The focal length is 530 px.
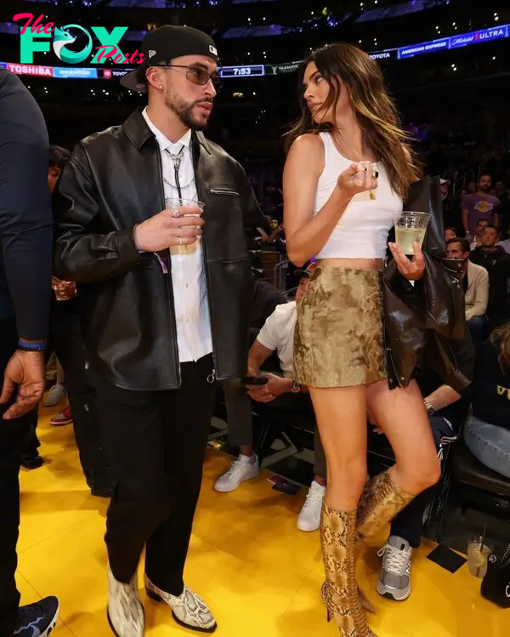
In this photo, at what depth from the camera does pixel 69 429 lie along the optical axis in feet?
12.8

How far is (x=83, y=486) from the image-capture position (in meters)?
3.12

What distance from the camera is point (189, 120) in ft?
5.36

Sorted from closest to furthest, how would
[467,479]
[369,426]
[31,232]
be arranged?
[31,232]
[467,479]
[369,426]

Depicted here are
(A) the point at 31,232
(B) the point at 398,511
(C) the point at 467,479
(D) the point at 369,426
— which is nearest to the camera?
(A) the point at 31,232

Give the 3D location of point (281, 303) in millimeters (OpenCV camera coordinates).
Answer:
(175, -100, 3451)

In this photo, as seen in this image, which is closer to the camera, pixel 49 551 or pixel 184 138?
pixel 184 138

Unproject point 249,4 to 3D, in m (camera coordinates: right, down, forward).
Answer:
(-0.21, -12.08, 20.33)

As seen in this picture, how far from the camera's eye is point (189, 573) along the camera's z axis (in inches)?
92.7

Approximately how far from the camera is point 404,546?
229cm

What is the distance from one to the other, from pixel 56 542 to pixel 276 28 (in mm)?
23099

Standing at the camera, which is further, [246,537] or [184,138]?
[246,537]

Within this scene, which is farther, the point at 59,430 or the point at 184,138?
the point at 59,430

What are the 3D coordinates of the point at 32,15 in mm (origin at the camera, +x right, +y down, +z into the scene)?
(-7240, -9857, 17188)

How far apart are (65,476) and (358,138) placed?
2642 mm

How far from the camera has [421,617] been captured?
6.83 feet

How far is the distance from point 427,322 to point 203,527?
1675 mm

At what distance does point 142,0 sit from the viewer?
71.5 ft

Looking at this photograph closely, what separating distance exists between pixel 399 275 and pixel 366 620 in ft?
4.40

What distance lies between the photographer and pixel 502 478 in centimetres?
229

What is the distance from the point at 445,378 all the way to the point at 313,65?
3.72ft

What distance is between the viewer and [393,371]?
172 centimetres

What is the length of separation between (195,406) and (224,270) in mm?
463
